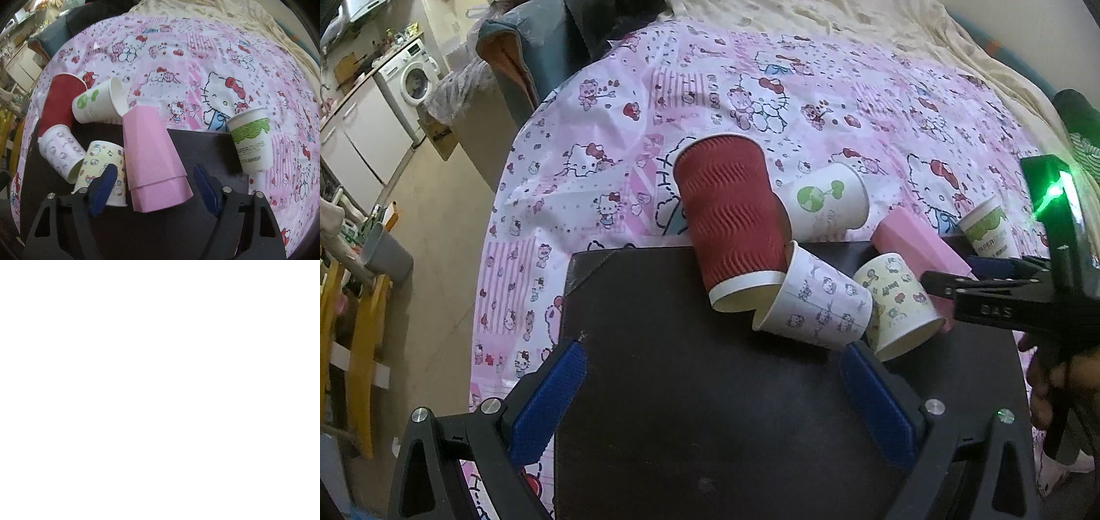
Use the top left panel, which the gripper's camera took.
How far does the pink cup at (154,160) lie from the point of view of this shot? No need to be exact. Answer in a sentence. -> The depth is 117 mm.
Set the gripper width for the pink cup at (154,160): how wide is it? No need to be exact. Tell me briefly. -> Looks like 56 mm.
